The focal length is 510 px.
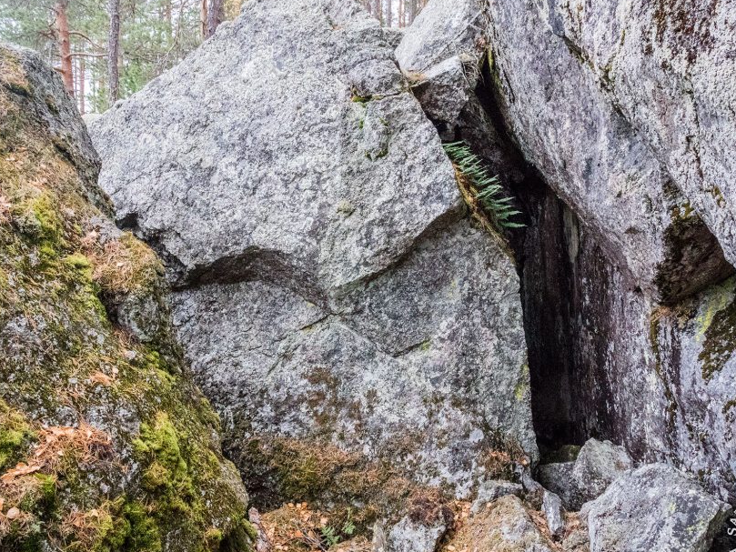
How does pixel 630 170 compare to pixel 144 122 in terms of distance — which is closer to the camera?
pixel 630 170

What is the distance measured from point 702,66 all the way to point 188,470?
534 cm

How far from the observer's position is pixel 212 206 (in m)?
7.59

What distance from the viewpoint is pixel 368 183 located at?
23.8 feet

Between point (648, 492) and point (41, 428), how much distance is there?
5481mm

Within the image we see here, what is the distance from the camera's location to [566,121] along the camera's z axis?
22.2 ft

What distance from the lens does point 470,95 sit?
865 centimetres

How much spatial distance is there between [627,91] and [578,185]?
73.8 inches

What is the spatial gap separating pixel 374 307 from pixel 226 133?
143 inches

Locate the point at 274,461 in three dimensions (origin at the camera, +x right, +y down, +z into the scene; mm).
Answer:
(-1253, 2475, 6749)

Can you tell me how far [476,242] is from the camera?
7423 millimetres

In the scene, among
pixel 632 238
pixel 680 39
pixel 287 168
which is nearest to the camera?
pixel 680 39

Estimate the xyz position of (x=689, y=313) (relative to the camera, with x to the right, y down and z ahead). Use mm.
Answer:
(3788, 440, 6025)

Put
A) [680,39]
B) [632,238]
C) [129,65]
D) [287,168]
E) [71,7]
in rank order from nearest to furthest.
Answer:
1. [680,39]
2. [632,238]
3. [287,168]
4. [129,65]
5. [71,7]

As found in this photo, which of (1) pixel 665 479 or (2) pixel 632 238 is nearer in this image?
(1) pixel 665 479

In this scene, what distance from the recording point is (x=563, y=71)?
6552 millimetres

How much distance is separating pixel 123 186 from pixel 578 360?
26.2 ft

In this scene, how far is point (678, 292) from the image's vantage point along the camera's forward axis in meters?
6.10

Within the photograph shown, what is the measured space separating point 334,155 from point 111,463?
5.05m

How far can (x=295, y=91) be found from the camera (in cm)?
803

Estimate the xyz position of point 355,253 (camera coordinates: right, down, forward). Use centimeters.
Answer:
(-18, -32, 707)

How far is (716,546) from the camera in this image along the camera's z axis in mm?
5024
